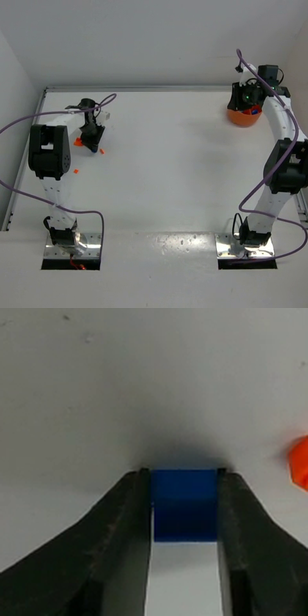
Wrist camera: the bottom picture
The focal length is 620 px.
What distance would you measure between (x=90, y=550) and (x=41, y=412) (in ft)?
0.16

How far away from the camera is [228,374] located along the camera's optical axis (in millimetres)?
128

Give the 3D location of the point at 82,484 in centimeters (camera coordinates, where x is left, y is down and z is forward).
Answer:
(1.7, 0.5, 15.3)

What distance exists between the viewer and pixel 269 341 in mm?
122

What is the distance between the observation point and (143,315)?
120mm

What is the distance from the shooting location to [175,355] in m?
0.13

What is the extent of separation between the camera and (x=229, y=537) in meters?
0.11

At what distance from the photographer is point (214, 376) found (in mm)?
129

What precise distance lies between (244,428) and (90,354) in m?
0.04

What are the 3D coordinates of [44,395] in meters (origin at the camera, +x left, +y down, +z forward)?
(0.023, -0.015, 0.136)

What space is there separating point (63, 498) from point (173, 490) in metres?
0.03

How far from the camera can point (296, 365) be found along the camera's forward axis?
125 mm

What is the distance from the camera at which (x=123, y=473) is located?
150 mm

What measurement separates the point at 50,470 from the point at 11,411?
0.02m

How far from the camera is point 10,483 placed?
0.508ft

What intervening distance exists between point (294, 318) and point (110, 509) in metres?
0.05

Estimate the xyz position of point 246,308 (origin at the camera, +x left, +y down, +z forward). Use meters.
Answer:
(-0.018, -0.030, 0.117)

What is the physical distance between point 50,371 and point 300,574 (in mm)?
71
